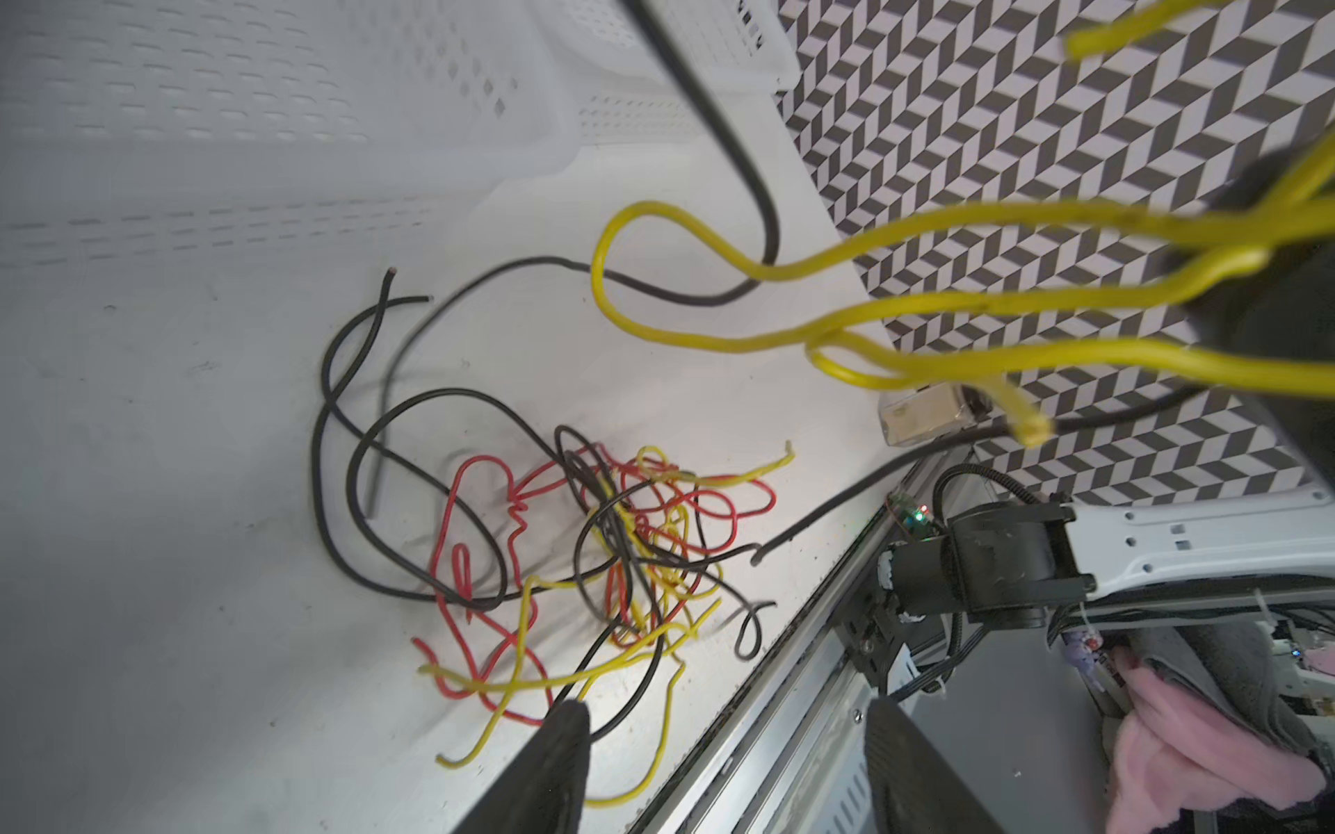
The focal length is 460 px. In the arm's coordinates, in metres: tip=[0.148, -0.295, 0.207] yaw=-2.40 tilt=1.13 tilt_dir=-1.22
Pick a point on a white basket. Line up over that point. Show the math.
White basket: pixel (247, 117)
Going straight down, the gripper lands at: (462, 733)
Error right in the picture ~ -0.167 m
Error up in the picture ~ 0.251 m
Picture right, in the arm's axes = (cos(yaw), sin(yaw)) = (cos(-2.40), sin(-2.40)) = (-0.737, -0.675)
Picture up, in the arm's axes = (-sin(yaw), cos(yaw)) = (0.675, -0.737)
Move = error right * picture right + error up * picture up = -0.167 * (-0.737, -0.675) + 0.251 * (0.675, -0.737) = (0.293, -0.072) m
Target = tip + move = (0.148, -0.295) + (0.293, -0.072) = (0.441, -0.367) m
Distance to move = sqrt(0.293**2 + (-0.072)**2) = 0.302 m
Lined up before the move (within 0.02 m)? 0.302 >= 0.02, so no
